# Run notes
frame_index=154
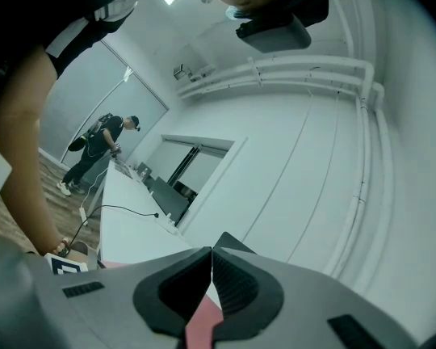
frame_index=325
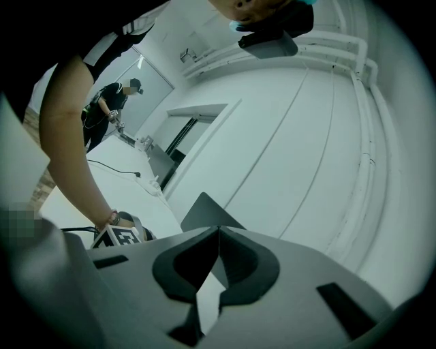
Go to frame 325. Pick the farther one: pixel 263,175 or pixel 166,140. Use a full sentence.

Measured from the camera, the farther of pixel 263,175 and pixel 166,140 is pixel 166,140.

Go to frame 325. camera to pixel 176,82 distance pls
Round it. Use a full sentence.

Along the camera's viewing axis, pixel 176,82 is 1.9 m out.

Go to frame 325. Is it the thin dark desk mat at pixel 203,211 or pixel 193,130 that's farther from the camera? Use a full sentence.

Of the thin dark desk mat at pixel 203,211 and pixel 193,130, the one sitting further away is pixel 193,130.

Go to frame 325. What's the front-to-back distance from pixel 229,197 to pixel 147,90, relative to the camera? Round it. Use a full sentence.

The distance from the camera to pixel 147,90 exceeds that to pixel 229,197 by 1.1 m.

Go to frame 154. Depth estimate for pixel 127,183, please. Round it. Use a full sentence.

Judging by eye, pixel 127,183 is 1.2 m from the camera.

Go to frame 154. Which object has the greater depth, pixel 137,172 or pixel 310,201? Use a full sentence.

Of pixel 137,172 and pixel 310,201, the one sitting further away is pixel 137,172.

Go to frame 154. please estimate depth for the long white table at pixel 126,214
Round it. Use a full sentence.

Relative to the camera, the long white table at pixel 126,214 sits at a depth of 0.6 m.

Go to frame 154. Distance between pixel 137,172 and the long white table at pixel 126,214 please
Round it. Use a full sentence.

Between pixel 137,172 and the long white table at pixel 126,214, the distance is 1.7 m.

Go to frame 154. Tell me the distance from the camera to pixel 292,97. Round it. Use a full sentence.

Seen from the camera, pixel 292,97 lies at a depth of 1.3 m.

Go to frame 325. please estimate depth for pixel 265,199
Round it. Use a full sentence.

The photo places pixel 265,199 at a depth of 0.5 m.

